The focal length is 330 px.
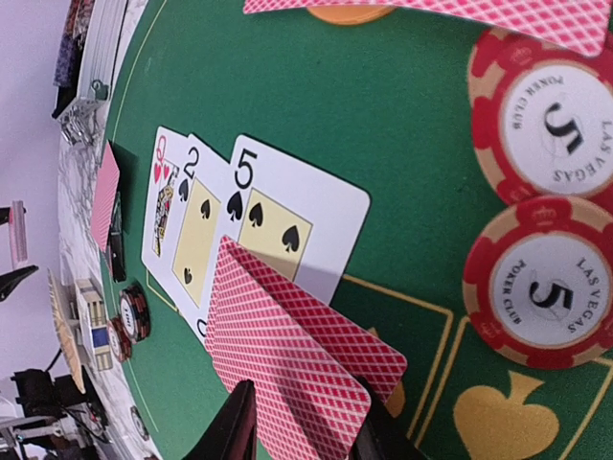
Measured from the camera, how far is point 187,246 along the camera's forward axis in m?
0.157

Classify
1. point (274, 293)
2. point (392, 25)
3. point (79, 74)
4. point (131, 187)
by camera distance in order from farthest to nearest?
point (79, 74) > point (131, 187) > point (274, 293) > point (392, 25)

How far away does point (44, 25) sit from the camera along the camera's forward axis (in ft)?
1.396

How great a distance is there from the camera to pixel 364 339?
9.1 cm

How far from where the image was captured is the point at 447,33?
0.225ft

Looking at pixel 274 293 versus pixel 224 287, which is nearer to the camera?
pixel 274 293

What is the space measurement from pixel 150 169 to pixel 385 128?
0.492 ft

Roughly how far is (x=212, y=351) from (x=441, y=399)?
0.359 feet

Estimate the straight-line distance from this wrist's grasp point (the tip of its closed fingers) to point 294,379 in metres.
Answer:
0.006

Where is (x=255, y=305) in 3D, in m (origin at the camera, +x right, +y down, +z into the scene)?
(-0.015, 0.027, 0.114)

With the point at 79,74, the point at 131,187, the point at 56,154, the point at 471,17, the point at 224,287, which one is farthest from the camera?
the point at 56,154

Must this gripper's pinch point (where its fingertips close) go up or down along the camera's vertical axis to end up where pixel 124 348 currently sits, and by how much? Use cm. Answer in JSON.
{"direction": "down", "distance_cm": 5.0}

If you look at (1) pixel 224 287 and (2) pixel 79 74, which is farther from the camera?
(2) pixel 79 74

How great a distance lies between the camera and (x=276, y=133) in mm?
111

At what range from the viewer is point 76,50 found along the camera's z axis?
0.324 metres

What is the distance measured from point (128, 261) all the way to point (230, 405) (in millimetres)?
184

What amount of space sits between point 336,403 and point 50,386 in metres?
0.639

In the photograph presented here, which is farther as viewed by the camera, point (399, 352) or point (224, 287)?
point (224, 287)

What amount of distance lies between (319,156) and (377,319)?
0.051 metres

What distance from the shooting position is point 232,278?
12.9 centimetres

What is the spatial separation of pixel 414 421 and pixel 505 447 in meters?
0.029

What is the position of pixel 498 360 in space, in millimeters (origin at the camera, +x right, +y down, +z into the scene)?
(49, 33, 66)

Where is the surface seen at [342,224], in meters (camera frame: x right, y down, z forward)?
(0.013, -0.001, 0.095)

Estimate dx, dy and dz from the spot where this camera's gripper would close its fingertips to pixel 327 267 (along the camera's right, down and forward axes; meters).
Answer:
(0.008, -0.040, 0.007)

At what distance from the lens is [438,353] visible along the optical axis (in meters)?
0.077

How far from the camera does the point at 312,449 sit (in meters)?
0.087

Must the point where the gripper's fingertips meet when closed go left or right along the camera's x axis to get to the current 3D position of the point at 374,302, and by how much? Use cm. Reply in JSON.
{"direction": "right", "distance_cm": 2.0}
